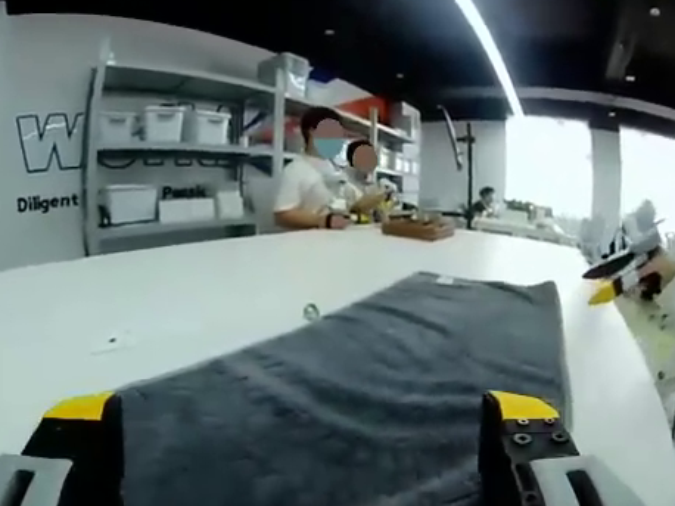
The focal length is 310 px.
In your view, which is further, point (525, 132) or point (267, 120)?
point (525, 132)

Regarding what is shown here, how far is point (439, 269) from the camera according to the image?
2.515 feet

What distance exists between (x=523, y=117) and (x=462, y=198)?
6.627 ft

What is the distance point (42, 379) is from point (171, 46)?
300.7cm

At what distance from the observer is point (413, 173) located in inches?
186.70

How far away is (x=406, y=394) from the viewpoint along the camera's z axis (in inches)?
9.97

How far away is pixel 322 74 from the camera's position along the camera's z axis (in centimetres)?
373.8

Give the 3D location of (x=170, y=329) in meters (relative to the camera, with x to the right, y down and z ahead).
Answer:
(-0.212, 0.099, 0.350)

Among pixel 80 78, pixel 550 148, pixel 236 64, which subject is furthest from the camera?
pixel 550 148

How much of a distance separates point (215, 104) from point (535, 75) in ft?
14.84

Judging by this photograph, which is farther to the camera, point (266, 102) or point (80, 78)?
point (266, 102)

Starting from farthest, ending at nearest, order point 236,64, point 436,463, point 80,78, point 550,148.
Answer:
1. point 550,148
2. point 236,64
3. point 80,78
4. point 436,463

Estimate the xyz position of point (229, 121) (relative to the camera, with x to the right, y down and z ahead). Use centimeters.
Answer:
(-103.7, -131.1, 276.4)

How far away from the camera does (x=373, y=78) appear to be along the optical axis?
13.606 ft

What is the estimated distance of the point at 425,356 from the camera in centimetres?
32.5

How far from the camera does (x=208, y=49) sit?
2.38m

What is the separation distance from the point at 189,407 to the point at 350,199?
146.3 cm

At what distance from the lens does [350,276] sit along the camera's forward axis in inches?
26.11

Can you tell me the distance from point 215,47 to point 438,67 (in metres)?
2.96

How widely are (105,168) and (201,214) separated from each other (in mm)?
907

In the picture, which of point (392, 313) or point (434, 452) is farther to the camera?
point (392, 313)

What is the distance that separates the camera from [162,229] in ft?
6.26

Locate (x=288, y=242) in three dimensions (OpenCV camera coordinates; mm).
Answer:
(-167, -35, 1052)
